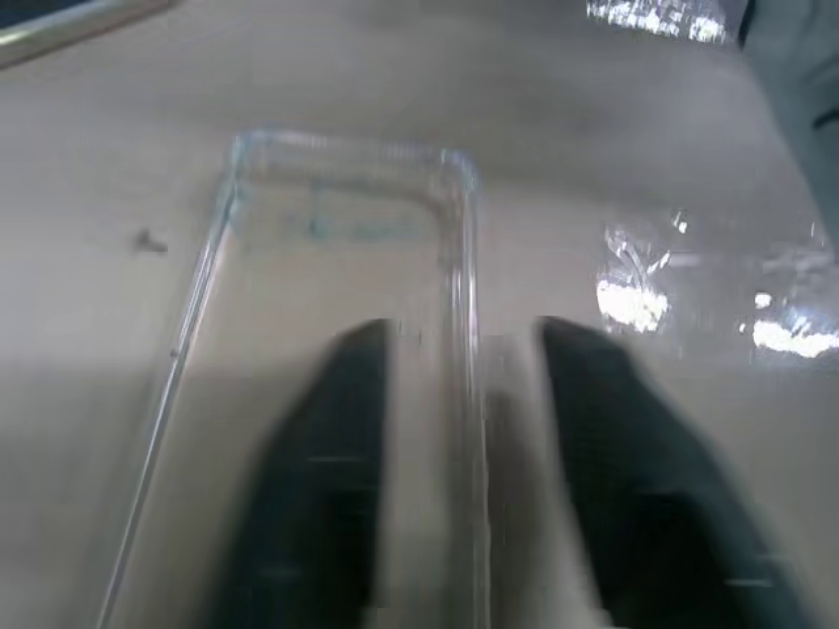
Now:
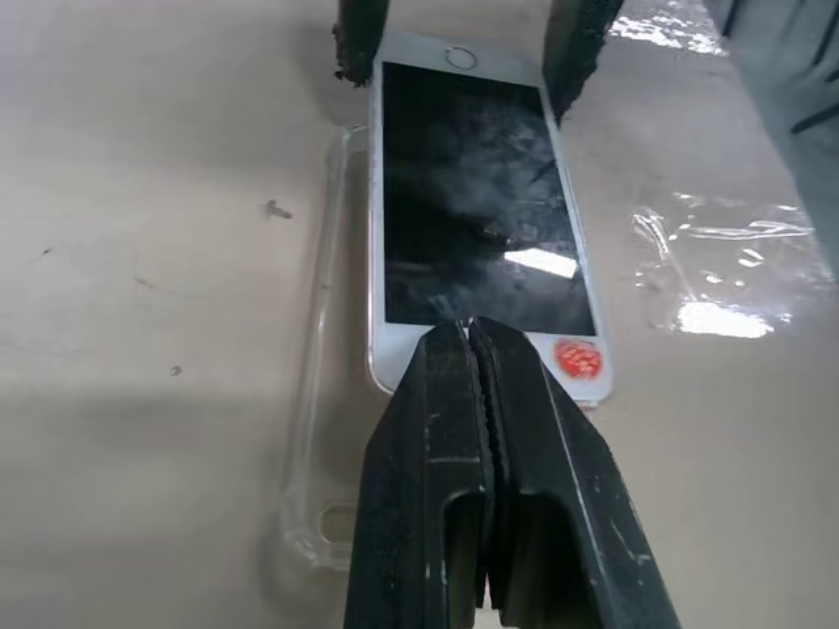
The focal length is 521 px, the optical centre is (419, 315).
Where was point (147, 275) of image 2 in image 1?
out of view
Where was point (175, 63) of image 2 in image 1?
[48, 65]
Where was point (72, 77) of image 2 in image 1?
out of view
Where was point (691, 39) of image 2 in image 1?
[688, 24]
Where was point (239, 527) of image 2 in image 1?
out of view
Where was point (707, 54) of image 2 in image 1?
[707, 40]
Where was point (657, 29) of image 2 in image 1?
[648, 13]
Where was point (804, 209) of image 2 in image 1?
[820, 229]
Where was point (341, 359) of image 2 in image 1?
[188, 452]
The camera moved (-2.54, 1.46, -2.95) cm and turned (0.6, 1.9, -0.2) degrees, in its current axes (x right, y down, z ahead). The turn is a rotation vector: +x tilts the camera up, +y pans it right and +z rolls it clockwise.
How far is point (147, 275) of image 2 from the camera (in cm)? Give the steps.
Match in image 1: out of view, so can't triangulate
Depth by eye ≈ 12.1 cm
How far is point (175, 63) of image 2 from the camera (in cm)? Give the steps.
Match in image 1: (48, 65)
Lens distortion: small
Without the rotation = (48, 65) rotated by (-0.6, -1.9, 0.2) degrees = (24, 64)
Disparity in x = 24 - 175 = -151 px
Pixels from centre = 24 - 419 = -395 px
Depth = (focal length · move right - pixels from centre · move ahead) / disparity = (521 · (-2.54) - (-395) · (-2.95)) / (-151) = (-1323.34 - 1165.25) / (-151) = -2488.59 / (-151) = 16.5 cm
